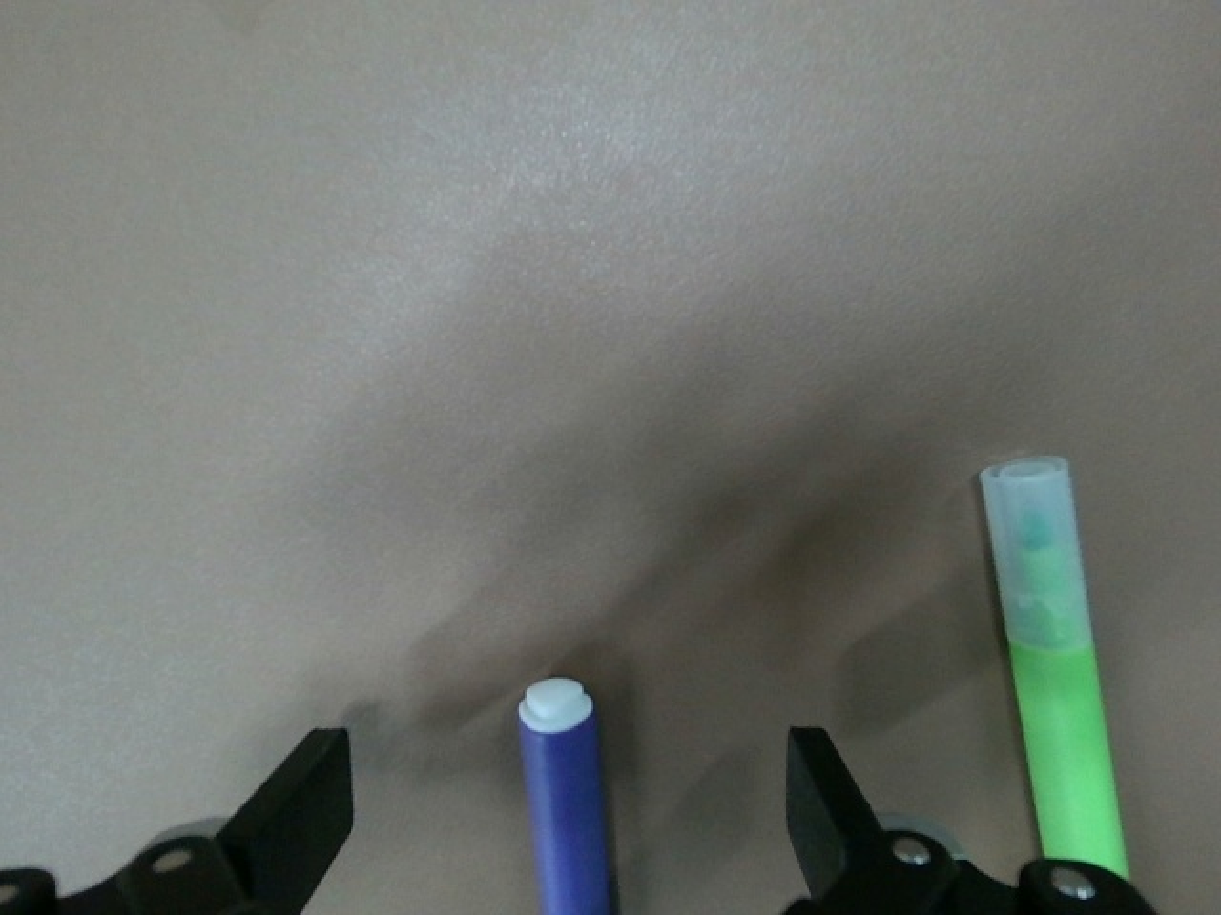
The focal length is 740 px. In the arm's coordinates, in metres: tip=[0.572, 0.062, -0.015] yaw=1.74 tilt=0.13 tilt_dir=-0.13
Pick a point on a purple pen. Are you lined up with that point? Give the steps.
Purple pen: at (567, 820)
Where the gripper would land: (570, 745)
Error right in the picture ≈ 0.000 m
Error up in the picture ≈ -0.009 m
Picture right, in the arm's axes = (cos(yaw), sin(yaw)) = (cos(1.74), sin(1.74)) = (-0.168, 0.986)
Picture up, in the arm's axes = (-sin(yaw), cos(yaw)) = (-0.986, -0.168)
Move = error right × picture right + error up × picture up = 0.000 × (-0.168, 0.986) + (-0.009) × (-0.986, -0.168) = (0.009, 0.002) m
New position = tip + move = (0.572, 0.062) + (0.009, 0.002) = (0.581, 0.064) m
Distance to move = √(0.009² + 0.002²) = 0.009 m
Lined up (within 0.02 m)? 0.009 < 0.02, so yes
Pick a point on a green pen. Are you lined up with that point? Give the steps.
Green pen: at (1059, 708)
Where the gripper would land: (570, 745)
Error right in the picture ≈ 0.100 m
Error up in the picture ≈ 0.014 m
Picture right, in the arm's axes = (cos(yaw), sin(yaw)) = (cos(1.74), sin(1.74)) = (-0.168, 0.986)
Picture up, in the arm's axes = (-sin(yaw), cos(yaw)) = (-0.986, -0.168)
Move = error right × picture right + error up × picture up = 0.100 × (-0.168, 0.986) + 0.014 × (-0.986, -0.168) = (-0.031, 0.096) m
New position = tip + move = (0.572, 0.062) + (-0.031, 0.096) = (0.541, 0.158) m
Distance to move = √((-0.031)² + 0.096²) = 0.101 m
Lined up (within 0.02 m)? 0.101 ≥ 0.02, so no
